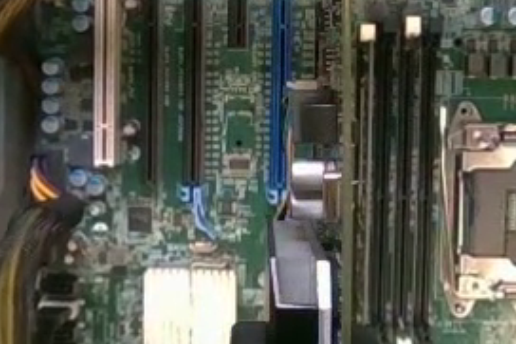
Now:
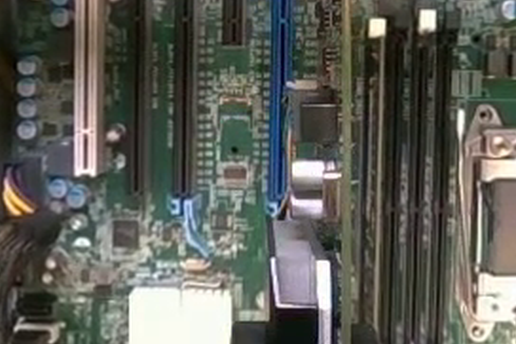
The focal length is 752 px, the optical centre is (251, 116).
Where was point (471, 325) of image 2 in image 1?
[453, 302]
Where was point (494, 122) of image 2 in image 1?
[474, 118]
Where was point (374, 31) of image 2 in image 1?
[365, 35]
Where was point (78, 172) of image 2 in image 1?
[97, 162]
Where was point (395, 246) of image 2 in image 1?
[384, 230]
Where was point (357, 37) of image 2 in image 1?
[352, 39]
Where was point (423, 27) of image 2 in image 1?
[410, 32]
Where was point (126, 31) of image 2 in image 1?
[140, 35]
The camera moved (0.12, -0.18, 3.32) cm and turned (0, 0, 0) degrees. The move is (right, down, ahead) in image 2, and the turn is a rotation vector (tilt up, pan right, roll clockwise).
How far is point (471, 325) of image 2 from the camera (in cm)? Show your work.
Match in image 1: (453, 302)
Lens distortion: small
With the camera's turn undone = (453, 302) rotated by (0, 0, 0) degrees = (453, 302)
Disparity in y = 302 - 325 = -23 px
Pixels from centre = 302 - 116 = 186 px
Depth = (focal length * move down - pixels from centre * move ahead) / disparity = (752 * (-0.18) - 186 * 3.32) / (-23) = (-135.36 - 617.52) / (-23) = -752.88 / (-23) = 32.7 cm
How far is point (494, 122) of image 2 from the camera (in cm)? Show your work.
Match in image 1: (474, 118)
Lens distortion: small
With the camera's turn undone = (474, 118) rotated by (0, 0, 0) degrees = (474, 118)
Disparity in x = 474 - 494 = -20 px
Pixels from centre = 474 - 251 = 223 px
Depth = (focal length * move right - pixels from centre * move ahead) / disparity = (752 * 0.12 - 223 * 3.32) / (-20) = (90.24 - 740.36) / (-20) = -650.12 / (-20) = 32.5 cm
